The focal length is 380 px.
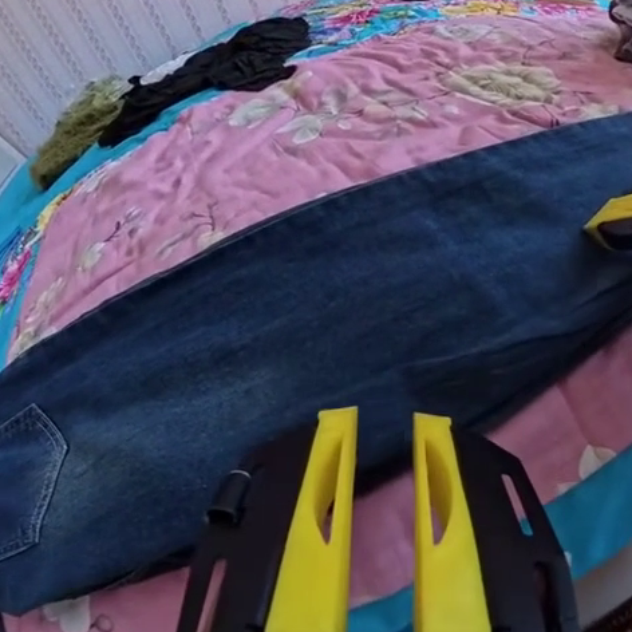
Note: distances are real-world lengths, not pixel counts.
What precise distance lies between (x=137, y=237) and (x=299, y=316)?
1.173 ft

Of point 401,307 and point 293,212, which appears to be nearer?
point 401,307

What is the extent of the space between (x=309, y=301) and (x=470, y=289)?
0.423 feet

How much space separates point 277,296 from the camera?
0.328 meters

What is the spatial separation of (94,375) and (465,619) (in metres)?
0.378

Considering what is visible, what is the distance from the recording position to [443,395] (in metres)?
0.239

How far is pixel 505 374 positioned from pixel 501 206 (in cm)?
17.0

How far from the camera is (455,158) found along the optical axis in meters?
0.352

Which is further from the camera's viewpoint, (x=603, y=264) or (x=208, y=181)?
(x=208, y=181)

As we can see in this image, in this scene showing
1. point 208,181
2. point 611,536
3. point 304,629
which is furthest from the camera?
point 208,181

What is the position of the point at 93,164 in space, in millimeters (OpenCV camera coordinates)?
(-635, -454, 967)

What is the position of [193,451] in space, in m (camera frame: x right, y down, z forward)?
(-0.092, 0.093, 0.257)

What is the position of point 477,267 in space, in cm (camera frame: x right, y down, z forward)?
(12.7, -4.4, 28.8)

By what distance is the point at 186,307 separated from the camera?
35.0cm

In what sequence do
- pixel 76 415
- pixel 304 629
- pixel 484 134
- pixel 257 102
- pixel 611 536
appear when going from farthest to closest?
pixel 257 102, pixel 484 134, pixel 76 415, pixel 611 536, pixel 304 629

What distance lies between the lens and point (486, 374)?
23.8 cm

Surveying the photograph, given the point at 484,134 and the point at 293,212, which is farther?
the point at 484,134

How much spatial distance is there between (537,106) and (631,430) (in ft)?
1.538

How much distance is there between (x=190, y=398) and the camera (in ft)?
0.954

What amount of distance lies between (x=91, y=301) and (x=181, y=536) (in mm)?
390

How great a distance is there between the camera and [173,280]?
369 millimetres

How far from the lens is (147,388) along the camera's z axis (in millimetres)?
310

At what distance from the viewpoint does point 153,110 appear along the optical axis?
38.40 inches
